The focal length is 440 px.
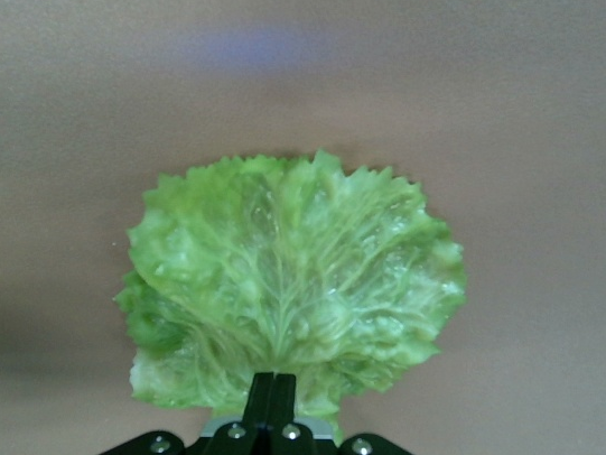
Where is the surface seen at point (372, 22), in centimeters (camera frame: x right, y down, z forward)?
(1.9, -5.5, 11.8)

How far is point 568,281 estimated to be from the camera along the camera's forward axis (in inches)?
6.36

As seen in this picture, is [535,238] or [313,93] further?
[535,238]

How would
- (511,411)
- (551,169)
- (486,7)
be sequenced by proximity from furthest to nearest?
(511,411)
(551,169)
(486,7)

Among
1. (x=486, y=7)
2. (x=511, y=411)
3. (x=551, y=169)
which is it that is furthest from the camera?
(x=511, y=411)

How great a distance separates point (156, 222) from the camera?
13.5 centimetres

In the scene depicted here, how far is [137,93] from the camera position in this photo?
0.410 feet

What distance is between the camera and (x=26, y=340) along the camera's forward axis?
0.17 m

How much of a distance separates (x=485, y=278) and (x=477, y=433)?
92mm

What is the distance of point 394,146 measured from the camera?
0.441ft

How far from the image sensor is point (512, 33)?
12.1cm

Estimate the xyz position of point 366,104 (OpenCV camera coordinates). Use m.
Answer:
(0.019, -0.036, 0.128)

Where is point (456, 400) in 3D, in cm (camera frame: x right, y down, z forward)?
(6.9, 7.8, 19.1)

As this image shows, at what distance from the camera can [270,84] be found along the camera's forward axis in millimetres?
125

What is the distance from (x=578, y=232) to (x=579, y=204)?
0.01m

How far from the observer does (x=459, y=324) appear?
0.17 metres

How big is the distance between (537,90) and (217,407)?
0.477ft

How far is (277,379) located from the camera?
14.5 centimetres

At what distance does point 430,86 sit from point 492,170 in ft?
0.12

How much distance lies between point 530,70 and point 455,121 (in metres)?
0.03

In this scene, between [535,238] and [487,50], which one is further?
[535,238]

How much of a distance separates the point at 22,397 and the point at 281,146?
156mm

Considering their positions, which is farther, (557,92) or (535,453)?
(535,453)
